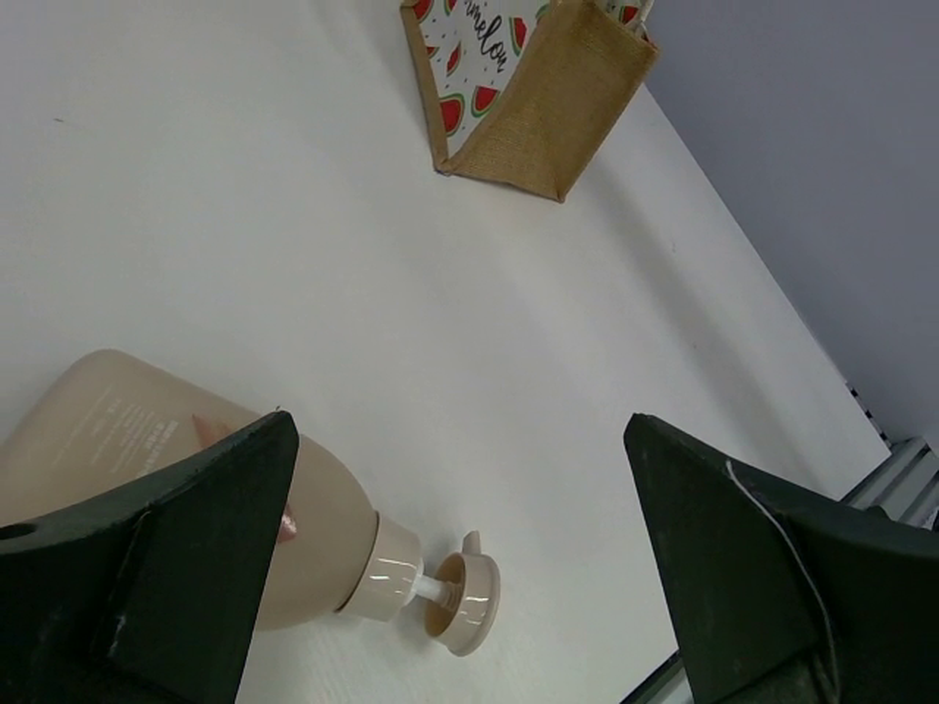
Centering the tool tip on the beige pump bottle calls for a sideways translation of 13.0 centimetres to the left.
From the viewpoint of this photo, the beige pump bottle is 21.1 centimetres away.
